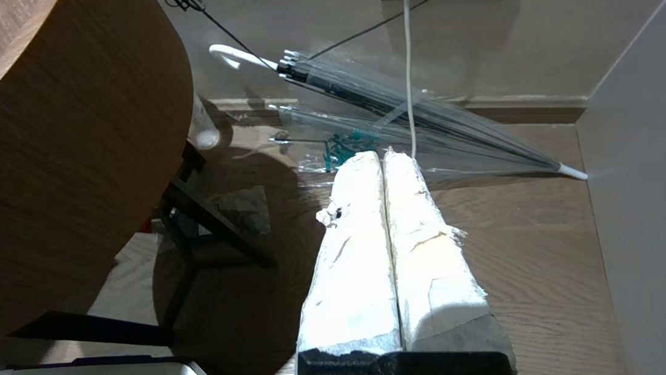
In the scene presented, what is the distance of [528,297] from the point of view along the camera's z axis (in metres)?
0.690

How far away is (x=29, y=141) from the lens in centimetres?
21.9

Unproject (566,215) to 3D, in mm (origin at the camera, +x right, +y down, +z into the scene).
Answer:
(444, 55, 730)

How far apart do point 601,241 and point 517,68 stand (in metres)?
0.352

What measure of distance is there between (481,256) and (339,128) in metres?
0.358

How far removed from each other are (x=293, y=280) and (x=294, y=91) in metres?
0.357

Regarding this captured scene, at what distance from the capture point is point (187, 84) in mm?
366

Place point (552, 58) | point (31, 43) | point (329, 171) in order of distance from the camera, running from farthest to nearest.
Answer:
point (329, 171)
point (552, 58)
point (31, 43)

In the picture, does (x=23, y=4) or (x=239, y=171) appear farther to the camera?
(x=239, y=171)

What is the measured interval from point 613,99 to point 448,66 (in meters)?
0.287

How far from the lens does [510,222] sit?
73.9 centimetres

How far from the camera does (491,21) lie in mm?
590

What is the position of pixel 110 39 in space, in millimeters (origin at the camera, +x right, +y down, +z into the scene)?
(-144, -96, 257)

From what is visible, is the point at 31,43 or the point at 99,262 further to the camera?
the point at 99,262

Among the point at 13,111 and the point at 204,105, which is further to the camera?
the point at 204,105

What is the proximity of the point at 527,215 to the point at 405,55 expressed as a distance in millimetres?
382

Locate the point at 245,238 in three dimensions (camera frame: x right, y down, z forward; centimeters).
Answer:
(-12.9, 7.6, 58.4)

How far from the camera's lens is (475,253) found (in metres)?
0.729

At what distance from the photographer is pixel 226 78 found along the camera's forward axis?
77.4 cm

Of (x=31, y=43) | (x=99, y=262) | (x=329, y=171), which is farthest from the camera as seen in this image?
(x=329, y=171)

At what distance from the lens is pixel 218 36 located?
0.665 meters

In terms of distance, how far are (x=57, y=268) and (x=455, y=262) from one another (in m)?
0.300

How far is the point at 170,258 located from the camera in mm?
775
